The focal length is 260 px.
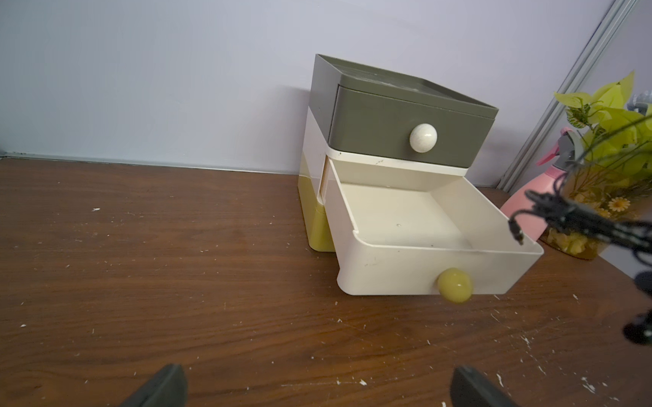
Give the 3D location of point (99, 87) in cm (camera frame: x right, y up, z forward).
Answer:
(-37.2, 17.6, 43.5)

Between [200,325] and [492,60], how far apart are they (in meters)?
0.73

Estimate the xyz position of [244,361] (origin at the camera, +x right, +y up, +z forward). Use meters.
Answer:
(-0.077, -0.139, 0.230)

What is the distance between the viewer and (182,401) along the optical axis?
0.276 ft

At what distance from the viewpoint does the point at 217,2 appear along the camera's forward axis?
42.2 centimetres

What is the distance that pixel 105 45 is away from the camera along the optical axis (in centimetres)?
41.3

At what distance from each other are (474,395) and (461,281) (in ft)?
0.54

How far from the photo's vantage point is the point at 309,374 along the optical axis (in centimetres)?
23.2

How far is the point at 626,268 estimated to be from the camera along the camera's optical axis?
52.7cm

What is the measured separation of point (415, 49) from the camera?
53.7 centimetres

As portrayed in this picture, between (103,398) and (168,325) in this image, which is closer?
(103,398)

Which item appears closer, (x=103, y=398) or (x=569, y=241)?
(x=103, y=398)

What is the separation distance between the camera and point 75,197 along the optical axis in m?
0.37

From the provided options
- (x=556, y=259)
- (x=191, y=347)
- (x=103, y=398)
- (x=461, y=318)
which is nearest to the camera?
(x=103, y=398)

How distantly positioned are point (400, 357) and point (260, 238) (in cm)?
23.6

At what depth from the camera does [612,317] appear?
15.76 inches

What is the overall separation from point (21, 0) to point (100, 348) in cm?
45.6

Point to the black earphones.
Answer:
(563, 212)
